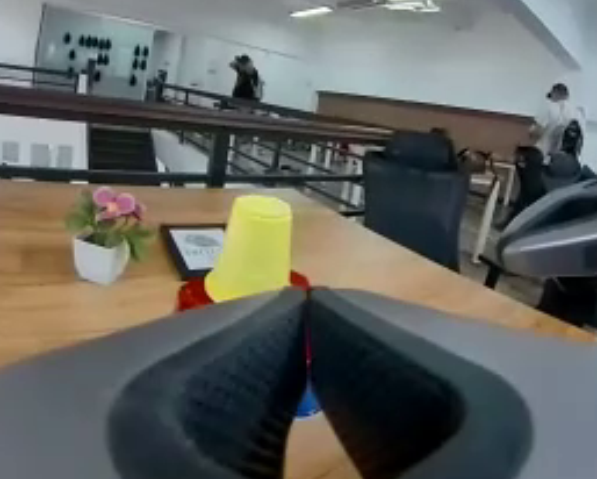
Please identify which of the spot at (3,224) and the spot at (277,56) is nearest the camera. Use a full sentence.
Of the spot at (277,56) and the spot at (3,224), the one nearer the lens is the spot at (3,224).

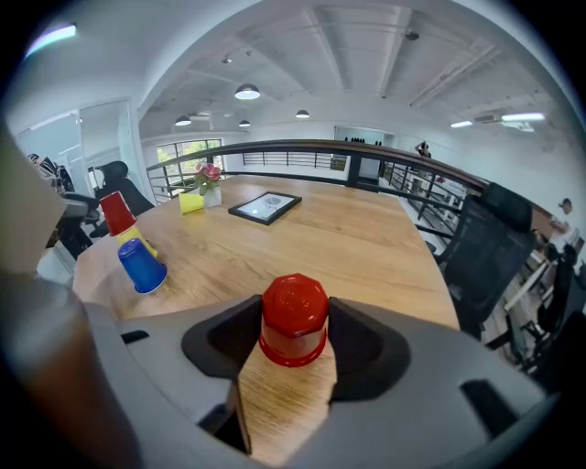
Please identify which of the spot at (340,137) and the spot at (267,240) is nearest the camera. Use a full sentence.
Of the spot at (267,240) and the spot at (340,137), the one nearer the lens is the spot at (267,240).

